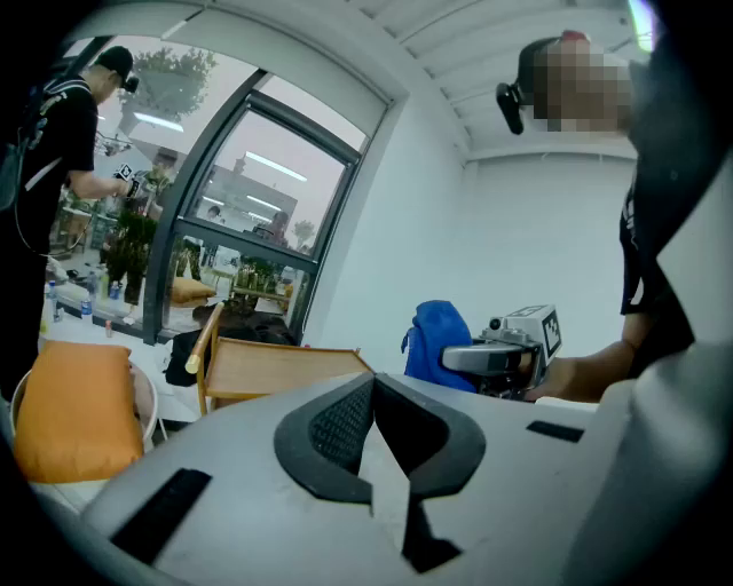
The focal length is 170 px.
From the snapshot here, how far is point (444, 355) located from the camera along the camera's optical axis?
16.6 centimetres

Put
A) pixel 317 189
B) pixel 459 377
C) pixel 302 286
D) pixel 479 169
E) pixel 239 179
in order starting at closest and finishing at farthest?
pixel 459 377 < pixel 239 179 < pixel 317 189 < pixel 302 286 < pixel 479 169

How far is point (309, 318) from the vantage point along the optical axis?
41.30 inches

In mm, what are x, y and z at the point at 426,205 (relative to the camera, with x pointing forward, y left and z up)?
(1201, -439, 647)

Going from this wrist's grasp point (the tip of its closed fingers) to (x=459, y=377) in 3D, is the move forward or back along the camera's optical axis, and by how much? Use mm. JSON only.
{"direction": "forward", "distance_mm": 48}

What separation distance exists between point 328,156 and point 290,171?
0.291m

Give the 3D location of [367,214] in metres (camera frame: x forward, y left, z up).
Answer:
(0.911, 0.010, 0.421)

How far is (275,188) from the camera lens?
2.806 ft

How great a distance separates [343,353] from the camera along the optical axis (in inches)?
33.58

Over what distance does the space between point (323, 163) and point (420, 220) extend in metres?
0.788

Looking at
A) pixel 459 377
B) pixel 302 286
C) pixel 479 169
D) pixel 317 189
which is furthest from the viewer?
pixel 479 169

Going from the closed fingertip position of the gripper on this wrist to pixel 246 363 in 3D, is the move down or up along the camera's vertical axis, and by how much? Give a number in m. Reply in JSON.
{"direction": "down", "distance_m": 0.203}

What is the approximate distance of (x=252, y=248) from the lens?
2.745 ft

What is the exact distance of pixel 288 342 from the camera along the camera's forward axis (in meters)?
0.954

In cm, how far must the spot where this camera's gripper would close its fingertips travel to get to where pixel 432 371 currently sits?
8.7

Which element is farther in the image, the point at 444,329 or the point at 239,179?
the point at 239,179

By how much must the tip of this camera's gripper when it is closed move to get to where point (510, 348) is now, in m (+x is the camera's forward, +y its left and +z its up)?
(0.054, -0.158, -0.015)

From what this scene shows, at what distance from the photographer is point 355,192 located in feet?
3.286

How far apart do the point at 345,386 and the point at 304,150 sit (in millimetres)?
1293

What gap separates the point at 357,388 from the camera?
0.272 feet

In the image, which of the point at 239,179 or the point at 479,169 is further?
the point at 479,169

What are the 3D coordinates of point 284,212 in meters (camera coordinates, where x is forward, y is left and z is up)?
(0.924, 0.503, 0.468)

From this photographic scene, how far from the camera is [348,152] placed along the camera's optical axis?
0.995m

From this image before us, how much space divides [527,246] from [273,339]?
1.868 metres

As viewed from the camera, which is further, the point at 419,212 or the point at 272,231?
the point at 419,212

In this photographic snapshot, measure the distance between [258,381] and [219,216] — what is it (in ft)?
2.820

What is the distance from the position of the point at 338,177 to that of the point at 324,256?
1.881 feet
